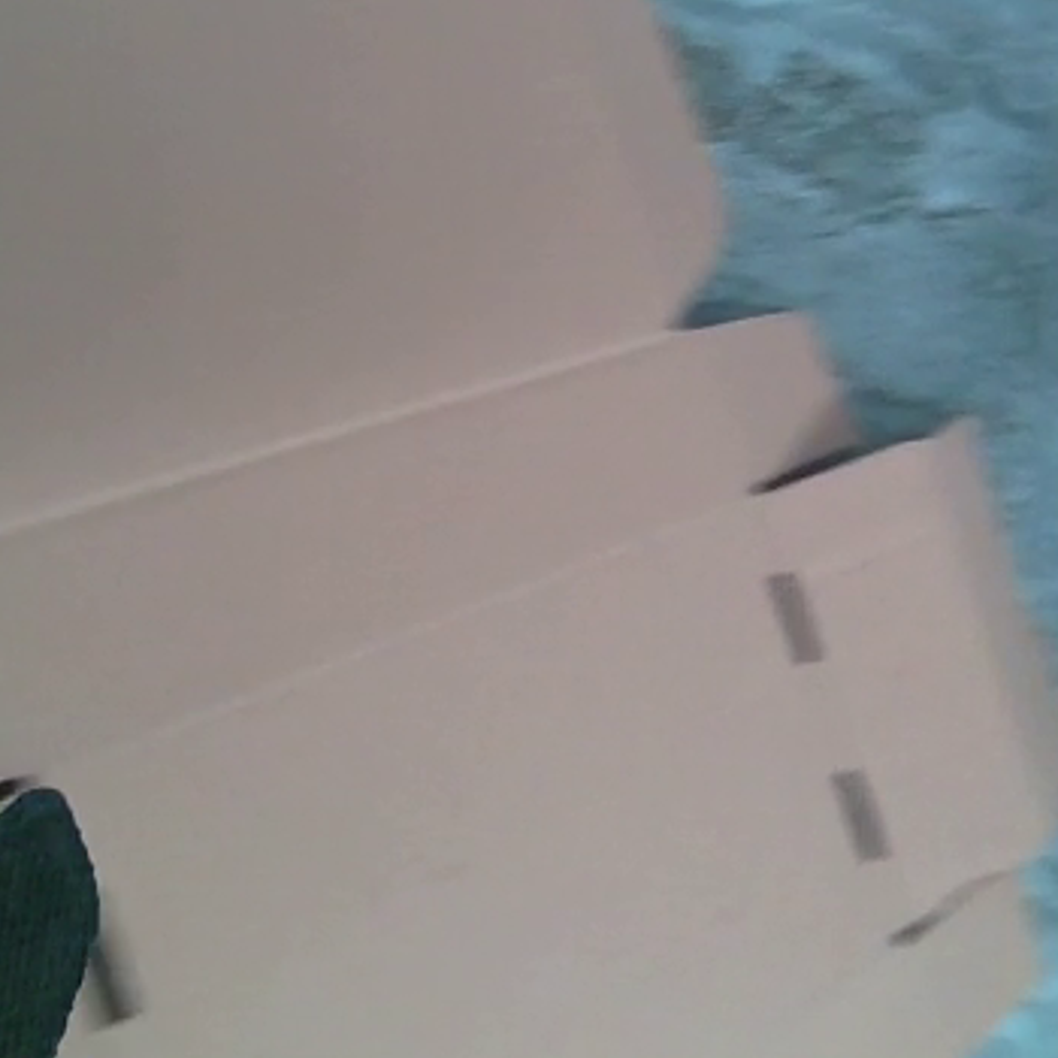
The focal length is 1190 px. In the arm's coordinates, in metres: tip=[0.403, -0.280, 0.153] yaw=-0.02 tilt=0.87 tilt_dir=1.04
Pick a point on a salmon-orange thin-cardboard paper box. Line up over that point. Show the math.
Salmon-orange thin-cardboard paper box: at (179, 161)
Spot straight below the gripper: (278, 821)
Error right in the picture ≈ -0.026 m
Error up in the picture ≈ 0.118 m
Picture right, in the arm's axes = (cos(yaw), sin(yaw)) = (cos(-0.02), sin(-0.02)) = (1.000, -0.020)
Picture up, in the arm's axes = (-sin(yaw), cos(yaw)) = (0.020, 1.000)
Move = error right × picture right + error up × picture up = -0.026 × (1.000, -0.020) + 0.118 × (0.020, 1.000) = (-0.024, 0.119) m
Goal = tip + move = (0.403, -0.280) + (-0.024, 0.119) = (0.379, -0.161) m
Distance to move = √((-0.024)² + 0.119²) = 0.121 m
Lined up before the move (within 0.02 m)? 0.121 ≥ 0.02, so no
